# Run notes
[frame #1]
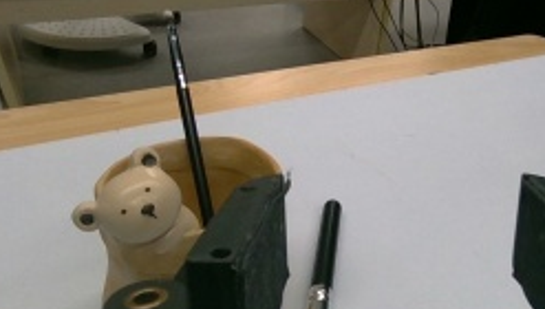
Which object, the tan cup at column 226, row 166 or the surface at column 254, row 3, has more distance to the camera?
surface at column 254, row 3
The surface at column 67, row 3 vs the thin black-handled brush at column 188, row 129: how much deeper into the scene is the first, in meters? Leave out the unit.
1.110
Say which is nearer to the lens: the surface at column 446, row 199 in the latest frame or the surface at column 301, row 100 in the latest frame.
surface at column 446, row 199 in the latest frame
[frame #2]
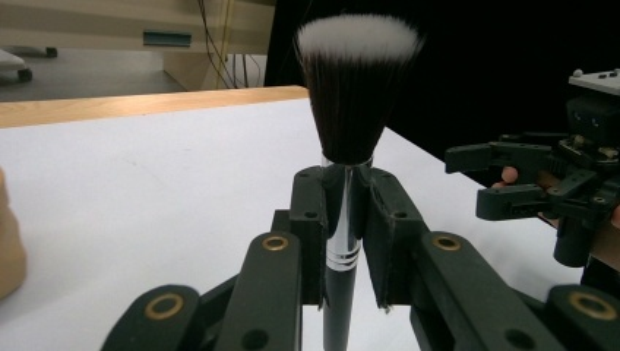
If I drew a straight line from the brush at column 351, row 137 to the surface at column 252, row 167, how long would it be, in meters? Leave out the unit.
0.314
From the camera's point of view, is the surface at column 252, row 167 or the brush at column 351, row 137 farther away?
surface at column 252, row 167
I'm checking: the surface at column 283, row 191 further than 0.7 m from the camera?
Nope.
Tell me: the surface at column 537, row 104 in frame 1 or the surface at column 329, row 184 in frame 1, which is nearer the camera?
surface at column 329, row 184 in frame 1
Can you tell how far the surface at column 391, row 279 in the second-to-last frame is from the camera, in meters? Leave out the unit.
0.267
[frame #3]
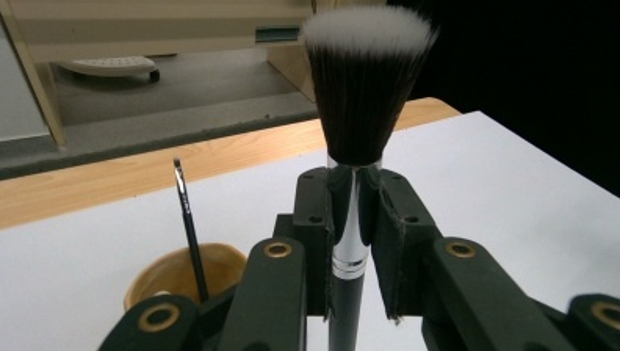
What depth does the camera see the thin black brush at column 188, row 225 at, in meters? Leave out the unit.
0.221
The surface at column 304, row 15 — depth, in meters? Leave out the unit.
1.494
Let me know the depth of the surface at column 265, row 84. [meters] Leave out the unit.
1.931
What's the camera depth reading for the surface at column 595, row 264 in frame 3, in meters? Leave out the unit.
0.378
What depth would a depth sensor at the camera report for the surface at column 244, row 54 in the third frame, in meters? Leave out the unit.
2.206
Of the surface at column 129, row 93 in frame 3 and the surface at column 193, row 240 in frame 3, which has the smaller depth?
surface at column 193, row 240 in frame 3
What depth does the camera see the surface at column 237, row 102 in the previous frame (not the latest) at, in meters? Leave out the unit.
0.559
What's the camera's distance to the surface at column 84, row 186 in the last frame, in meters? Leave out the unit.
0.380
